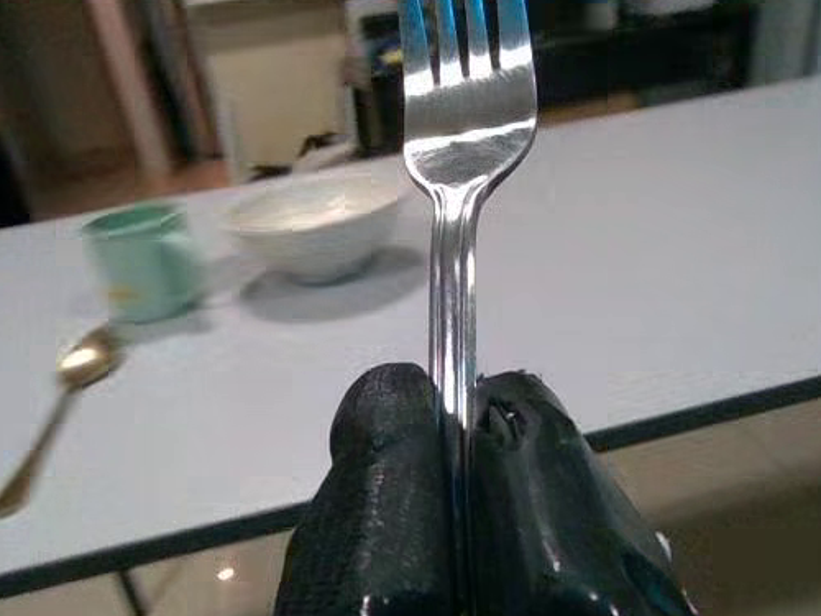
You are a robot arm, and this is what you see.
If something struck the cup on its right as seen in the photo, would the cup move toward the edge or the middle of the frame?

The edge

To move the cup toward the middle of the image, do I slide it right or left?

Right

